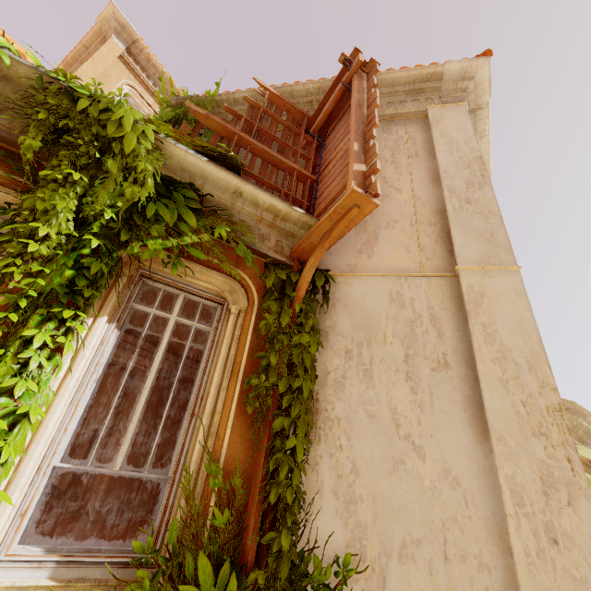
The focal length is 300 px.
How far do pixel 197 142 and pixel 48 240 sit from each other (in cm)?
195

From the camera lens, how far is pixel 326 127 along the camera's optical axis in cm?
573

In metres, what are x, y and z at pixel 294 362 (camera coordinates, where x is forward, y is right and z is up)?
(3.50, -0.02, -0.79)

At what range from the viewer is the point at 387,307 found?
3803 mm

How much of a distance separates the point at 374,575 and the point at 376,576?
15 mm

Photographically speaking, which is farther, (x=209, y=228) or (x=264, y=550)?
(x=209, y=228)

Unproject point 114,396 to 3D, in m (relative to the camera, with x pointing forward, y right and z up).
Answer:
(8.25, -5.07, -2.82)

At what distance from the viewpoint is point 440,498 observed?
2703mm

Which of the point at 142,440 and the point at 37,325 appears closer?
the point at 37,325

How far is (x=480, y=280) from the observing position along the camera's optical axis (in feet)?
11.8

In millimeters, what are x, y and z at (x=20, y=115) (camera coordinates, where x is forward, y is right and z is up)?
(3023, -2811, 1838)

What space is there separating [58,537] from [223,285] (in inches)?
200

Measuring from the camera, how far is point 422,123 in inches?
227

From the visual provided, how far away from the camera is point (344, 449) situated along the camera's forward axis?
304cm

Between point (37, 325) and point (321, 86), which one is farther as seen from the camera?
point (321, 86)

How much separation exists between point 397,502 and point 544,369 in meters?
1.97

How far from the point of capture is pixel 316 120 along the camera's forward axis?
18.3 feet

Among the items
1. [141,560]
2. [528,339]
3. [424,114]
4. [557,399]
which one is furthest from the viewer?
[424,114]

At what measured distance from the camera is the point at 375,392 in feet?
10.8

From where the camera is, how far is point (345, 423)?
317 centimetres

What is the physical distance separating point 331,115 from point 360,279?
11.4ft

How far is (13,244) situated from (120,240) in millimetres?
842

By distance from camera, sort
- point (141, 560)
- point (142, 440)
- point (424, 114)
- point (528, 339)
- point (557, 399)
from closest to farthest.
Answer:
point (141, 560) → point (557, 399) → point (528, 339) → point (424, 114) → point (142, 440)
